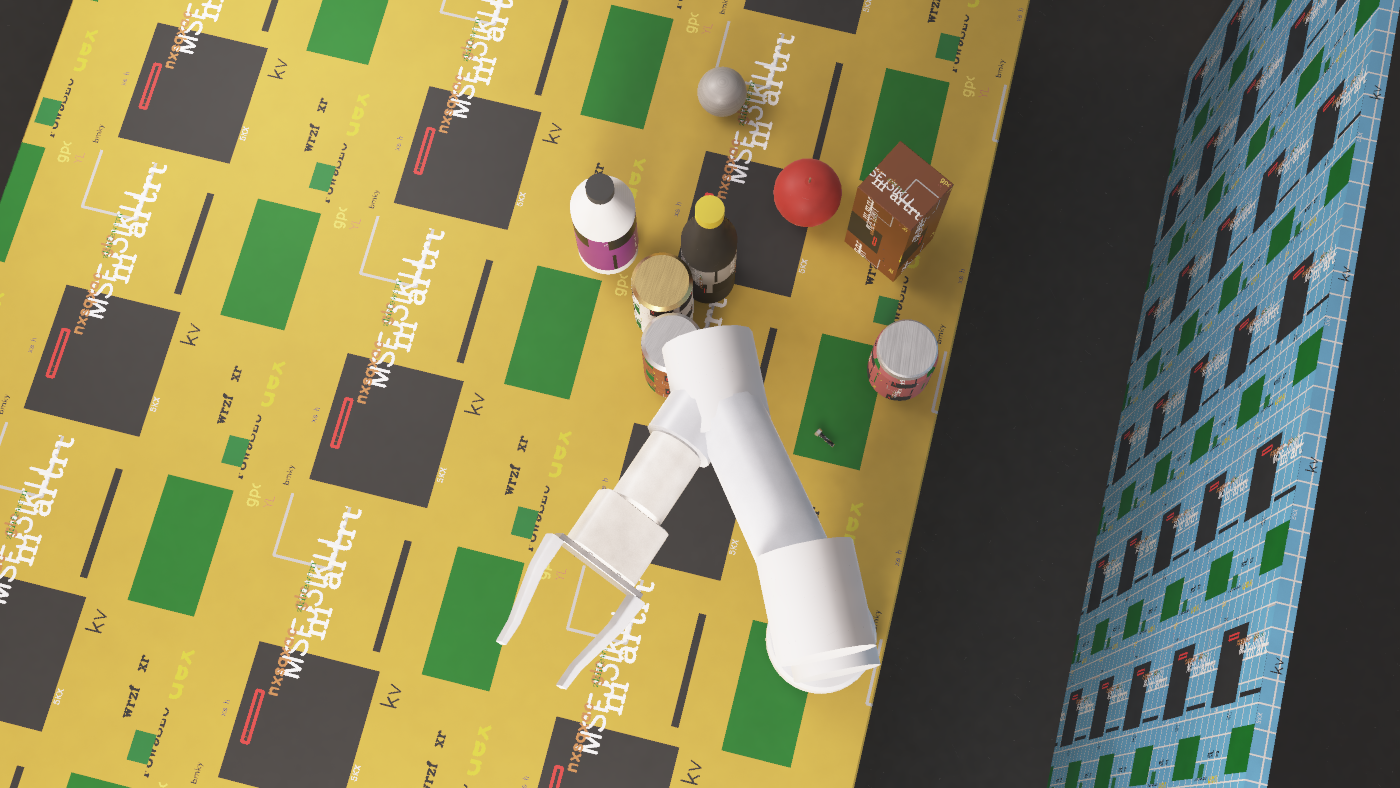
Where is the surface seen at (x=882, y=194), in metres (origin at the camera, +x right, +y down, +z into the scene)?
(0.190, -0.208, 1.891)

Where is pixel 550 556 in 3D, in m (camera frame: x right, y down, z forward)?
(-0.136, 0.148, 1.651)

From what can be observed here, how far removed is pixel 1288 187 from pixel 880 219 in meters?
0.458

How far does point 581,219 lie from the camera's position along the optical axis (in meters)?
1.921

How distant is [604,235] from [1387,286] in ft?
4.560

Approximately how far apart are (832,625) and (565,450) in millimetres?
534

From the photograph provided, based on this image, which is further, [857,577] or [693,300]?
[693,300]

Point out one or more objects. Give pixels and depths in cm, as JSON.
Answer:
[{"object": "bottle", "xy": [710, 250], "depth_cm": 189.2}, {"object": "jar", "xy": [902, 360], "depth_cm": 192.9}]

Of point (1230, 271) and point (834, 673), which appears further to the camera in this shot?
point (1230, 271)

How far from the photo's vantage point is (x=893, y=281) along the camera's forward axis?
2.051 metres

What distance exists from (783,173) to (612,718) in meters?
0.628

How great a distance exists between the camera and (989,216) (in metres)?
2.754

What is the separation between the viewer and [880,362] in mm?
1935

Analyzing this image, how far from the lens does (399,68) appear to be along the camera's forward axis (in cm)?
211.6

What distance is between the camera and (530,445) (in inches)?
79.07

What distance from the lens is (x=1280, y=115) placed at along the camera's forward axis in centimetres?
210.6

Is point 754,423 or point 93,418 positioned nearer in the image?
point 754,423

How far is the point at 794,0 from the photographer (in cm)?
213.7
